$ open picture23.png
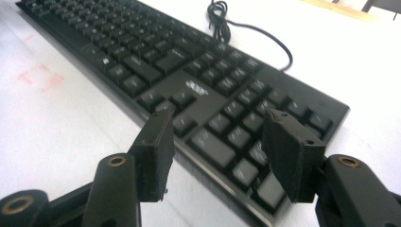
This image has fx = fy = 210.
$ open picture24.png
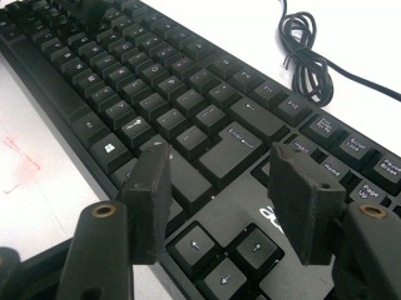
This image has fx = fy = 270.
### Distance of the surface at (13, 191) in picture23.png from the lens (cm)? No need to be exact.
I'd estimate 14cm.

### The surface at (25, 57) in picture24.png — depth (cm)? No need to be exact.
I'd estimate 21cm.

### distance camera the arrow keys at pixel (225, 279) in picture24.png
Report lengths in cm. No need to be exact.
Maybe 11cm.

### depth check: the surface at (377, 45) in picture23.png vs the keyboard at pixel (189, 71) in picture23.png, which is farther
the surface at (377, 45) in picture23.png

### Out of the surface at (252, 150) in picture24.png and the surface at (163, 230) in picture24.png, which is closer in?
The surface at (163, 230) in picture24.png, it seems.

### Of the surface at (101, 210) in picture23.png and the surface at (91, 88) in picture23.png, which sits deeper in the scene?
The surface at (91, 88) in picture23.png.

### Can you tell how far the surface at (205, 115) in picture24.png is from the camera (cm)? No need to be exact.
16cm or so.

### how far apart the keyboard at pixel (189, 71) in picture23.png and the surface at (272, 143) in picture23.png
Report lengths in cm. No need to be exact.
Around 13cm, point to point.

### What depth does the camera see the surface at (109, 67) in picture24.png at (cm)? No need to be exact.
Somewhere near 19cm.

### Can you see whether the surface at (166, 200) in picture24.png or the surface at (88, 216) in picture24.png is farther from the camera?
That would be the surface at (166, 200) in picture24.png.

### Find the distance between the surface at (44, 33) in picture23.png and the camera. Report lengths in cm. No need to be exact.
Somewhere near 27cm.

